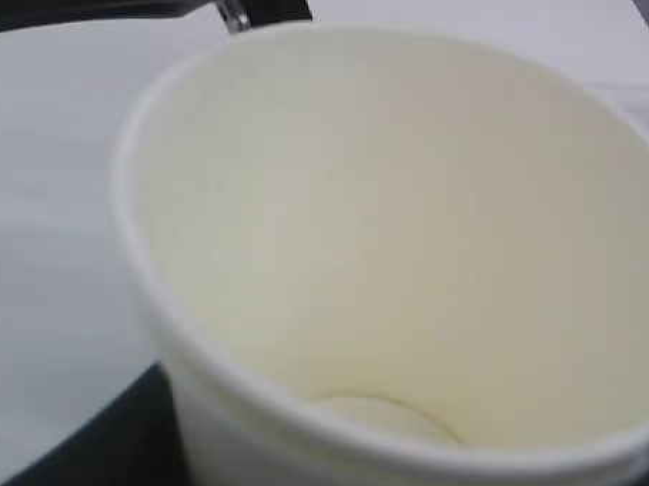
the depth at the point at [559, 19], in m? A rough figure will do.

~0.51 metres

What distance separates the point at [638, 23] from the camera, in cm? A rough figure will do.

~51 centimetres

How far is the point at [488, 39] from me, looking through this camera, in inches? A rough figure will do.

~19 inches

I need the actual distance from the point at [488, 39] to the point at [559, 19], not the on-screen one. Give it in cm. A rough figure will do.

~8 centimetres

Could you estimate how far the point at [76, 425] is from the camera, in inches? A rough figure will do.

~9 inches

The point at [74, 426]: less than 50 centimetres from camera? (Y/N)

Y

